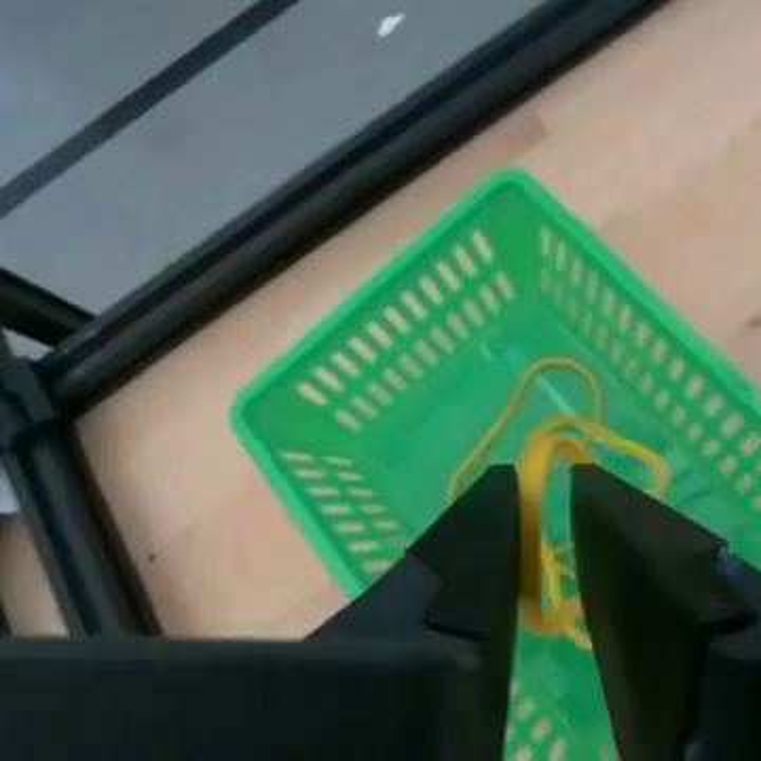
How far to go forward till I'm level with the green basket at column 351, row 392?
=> 0.111 m.
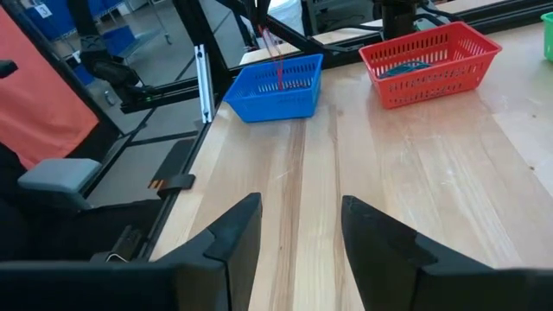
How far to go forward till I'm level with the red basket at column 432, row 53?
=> 0.375 m.
